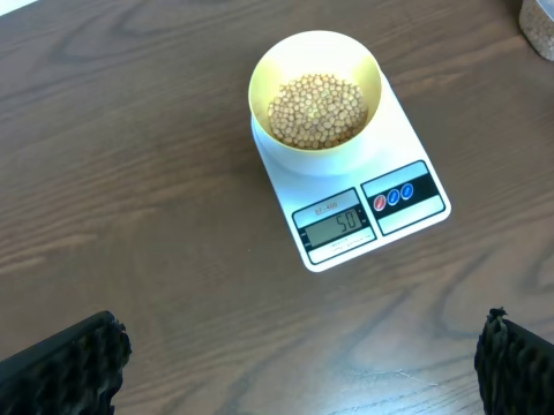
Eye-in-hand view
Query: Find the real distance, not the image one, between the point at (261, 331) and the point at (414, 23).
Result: Approximately 38.0 cm.
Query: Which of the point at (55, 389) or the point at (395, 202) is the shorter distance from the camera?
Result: The point at (55, 389).
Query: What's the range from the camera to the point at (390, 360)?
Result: Approximately 33.5 cm.
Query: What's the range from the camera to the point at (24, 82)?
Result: Approximately 48.6 cm.
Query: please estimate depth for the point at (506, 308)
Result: Approximately 33.0 cm.
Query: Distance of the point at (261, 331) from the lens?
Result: Approximately 36.1 cm.
